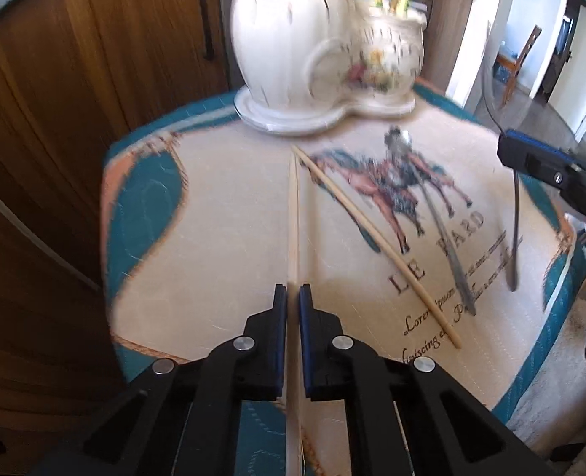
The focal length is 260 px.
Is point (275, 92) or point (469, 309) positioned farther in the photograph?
point (275, 92)

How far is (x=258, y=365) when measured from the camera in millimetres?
74

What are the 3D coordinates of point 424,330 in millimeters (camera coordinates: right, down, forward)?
(79, 56, 135)

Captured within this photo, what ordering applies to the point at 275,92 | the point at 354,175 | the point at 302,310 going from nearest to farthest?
the point at 302,310 → the point at 275,92 → the point at 354,175

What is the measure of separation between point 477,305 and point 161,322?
0.204 metres

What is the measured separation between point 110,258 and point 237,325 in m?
0.107

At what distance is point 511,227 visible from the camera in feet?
0.566

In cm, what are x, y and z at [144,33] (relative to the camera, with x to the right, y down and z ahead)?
(-20.9, -28.7, 23.3)

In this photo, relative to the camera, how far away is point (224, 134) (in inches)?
8.47

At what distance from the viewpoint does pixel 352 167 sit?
200 millimetres

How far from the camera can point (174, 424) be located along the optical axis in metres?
0.052

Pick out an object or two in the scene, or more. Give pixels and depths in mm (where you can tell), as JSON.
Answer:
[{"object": "chair", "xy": [521, 60]}, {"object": "white ceramic twin-pot utensil holder", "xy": [294, 39], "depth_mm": 128}, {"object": "silver spoon", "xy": [433, 212], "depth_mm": 180}, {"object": "horse-print cloth", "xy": [210, 224], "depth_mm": 169}, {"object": "pale wooden chopstick", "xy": [293, 216], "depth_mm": 173}]

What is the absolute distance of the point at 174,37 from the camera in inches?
10.56

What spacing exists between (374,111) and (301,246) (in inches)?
5.96

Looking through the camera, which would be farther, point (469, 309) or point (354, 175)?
point (354, 175)

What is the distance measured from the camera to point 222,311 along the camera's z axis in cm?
14.0

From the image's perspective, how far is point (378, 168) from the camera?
20.0 centimetres

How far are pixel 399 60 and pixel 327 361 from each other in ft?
0.717
